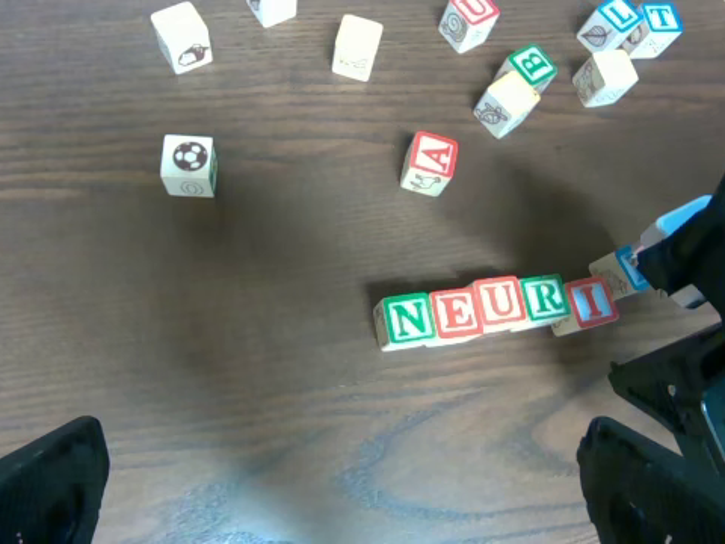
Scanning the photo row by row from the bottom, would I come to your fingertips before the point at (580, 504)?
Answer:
no
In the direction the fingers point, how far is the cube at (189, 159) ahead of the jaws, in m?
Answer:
~0.237 m
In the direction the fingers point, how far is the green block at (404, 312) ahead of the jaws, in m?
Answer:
~0.186 m
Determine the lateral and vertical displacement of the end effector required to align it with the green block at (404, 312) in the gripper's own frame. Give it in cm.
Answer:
3.9 cm right, then 8.0 cm down
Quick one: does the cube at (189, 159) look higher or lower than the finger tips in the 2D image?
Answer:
higher
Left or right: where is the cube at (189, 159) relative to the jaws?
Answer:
left
